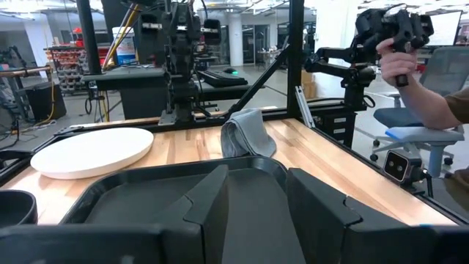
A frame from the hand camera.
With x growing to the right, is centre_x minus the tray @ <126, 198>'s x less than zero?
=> no
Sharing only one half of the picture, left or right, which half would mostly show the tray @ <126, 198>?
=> left
